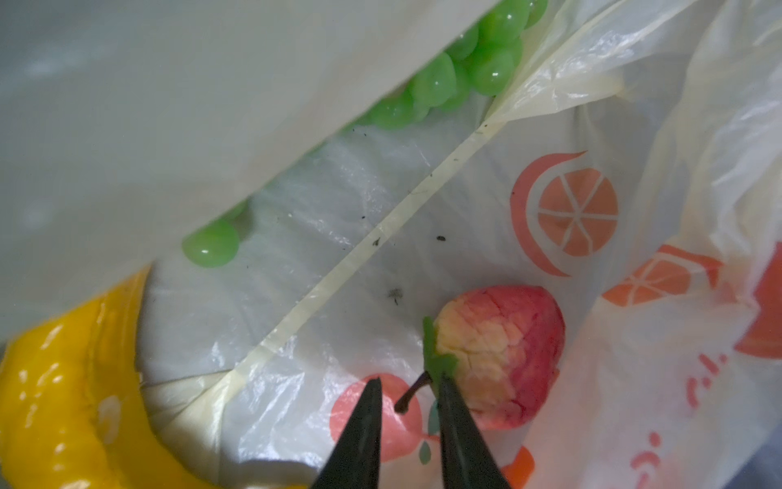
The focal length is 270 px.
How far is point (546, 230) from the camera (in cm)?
15.2
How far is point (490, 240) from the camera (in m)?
0.146
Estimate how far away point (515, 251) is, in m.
0.148
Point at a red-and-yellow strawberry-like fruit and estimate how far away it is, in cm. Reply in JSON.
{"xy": [495, 335], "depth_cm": 10.3}
